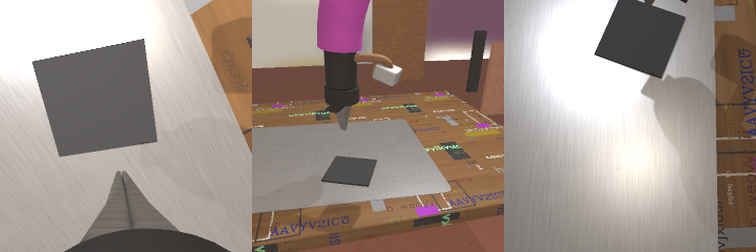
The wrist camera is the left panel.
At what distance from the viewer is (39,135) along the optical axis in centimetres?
21.8

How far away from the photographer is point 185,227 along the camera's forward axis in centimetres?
28.3

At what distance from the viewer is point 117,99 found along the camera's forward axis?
0.677 ft

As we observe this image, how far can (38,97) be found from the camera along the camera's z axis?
20.2cm

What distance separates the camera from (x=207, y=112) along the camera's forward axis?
0.734 ft

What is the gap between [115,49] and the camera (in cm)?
18.7
